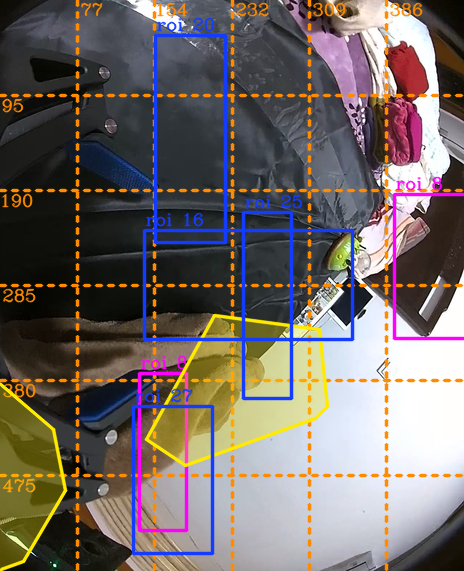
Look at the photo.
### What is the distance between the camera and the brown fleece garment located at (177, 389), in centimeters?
14.4 cm

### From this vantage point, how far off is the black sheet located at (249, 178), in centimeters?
16.3 cm

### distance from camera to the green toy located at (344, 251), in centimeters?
31.0 cm

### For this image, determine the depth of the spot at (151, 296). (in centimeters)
18.5 cm

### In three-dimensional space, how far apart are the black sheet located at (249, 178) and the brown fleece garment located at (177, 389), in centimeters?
17.1 cm

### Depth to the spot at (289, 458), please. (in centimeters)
75.6 cm

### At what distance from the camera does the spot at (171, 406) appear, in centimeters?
13.1 cm

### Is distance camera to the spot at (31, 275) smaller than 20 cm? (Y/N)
Y

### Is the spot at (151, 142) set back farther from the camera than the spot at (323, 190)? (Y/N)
N

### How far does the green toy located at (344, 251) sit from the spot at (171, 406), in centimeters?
32.2 cm

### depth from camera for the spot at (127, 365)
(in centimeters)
13.1 cm

